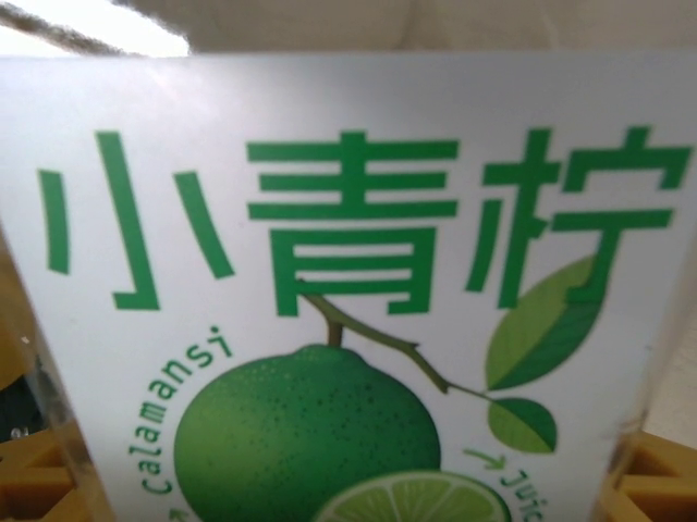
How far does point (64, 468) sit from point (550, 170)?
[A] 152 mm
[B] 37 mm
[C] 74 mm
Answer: C
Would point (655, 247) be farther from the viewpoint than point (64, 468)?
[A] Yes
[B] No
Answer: B
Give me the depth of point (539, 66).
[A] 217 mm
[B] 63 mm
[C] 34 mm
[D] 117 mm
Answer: C
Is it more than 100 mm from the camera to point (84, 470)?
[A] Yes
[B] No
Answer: B
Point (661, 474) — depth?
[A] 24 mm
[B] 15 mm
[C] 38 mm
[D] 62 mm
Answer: D
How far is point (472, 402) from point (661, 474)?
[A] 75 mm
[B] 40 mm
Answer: B
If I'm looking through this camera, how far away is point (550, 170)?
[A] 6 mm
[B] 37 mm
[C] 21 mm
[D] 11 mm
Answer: B
